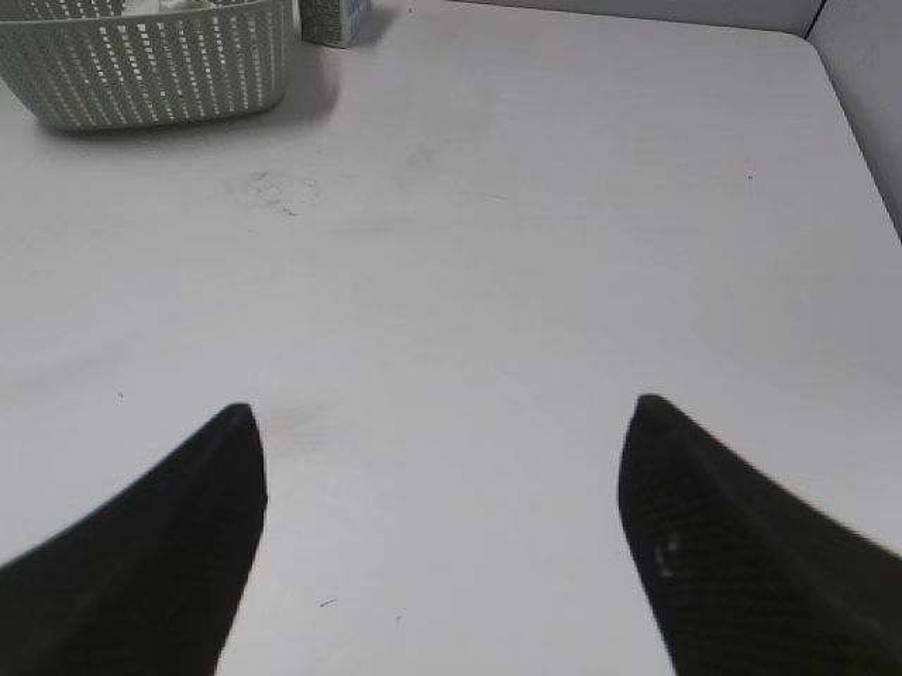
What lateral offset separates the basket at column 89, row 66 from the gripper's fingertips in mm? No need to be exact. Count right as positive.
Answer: -223
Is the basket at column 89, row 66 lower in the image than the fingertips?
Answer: no
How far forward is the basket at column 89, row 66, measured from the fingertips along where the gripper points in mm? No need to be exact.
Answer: 381
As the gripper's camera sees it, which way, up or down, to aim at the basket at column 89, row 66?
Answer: up
